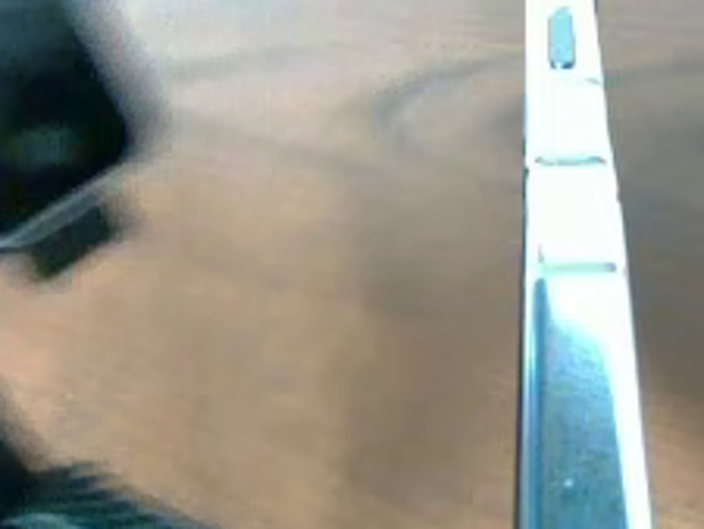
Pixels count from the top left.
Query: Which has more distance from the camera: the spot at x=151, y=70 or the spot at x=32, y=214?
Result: spot at x=151, y=70
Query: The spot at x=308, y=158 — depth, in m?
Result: 0.545
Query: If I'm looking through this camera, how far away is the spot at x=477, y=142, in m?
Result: 0.480
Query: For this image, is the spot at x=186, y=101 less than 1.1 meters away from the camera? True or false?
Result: true
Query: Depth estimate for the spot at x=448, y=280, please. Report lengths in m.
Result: 0.443
